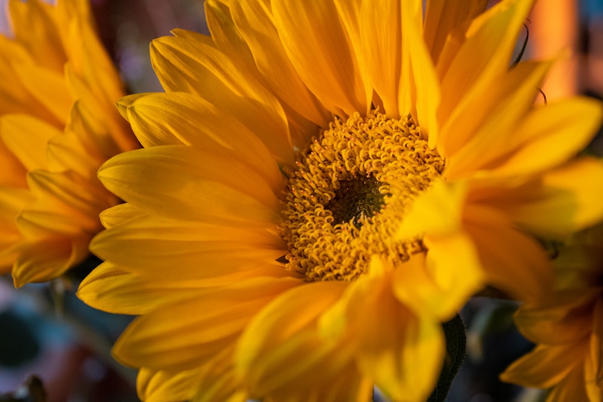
[request] How long is the yellow sunflower petal at [189, 248] from one end to the other? Round it.
[reply] 0.05 metres
[request] The sunflower disc floret — how wide is it in reality? Round it.
[reply] 0.05 metres
[request] What's the biggest dimension of the curved petal at [196, 326]? Round it.
[reply] 0.04 metres
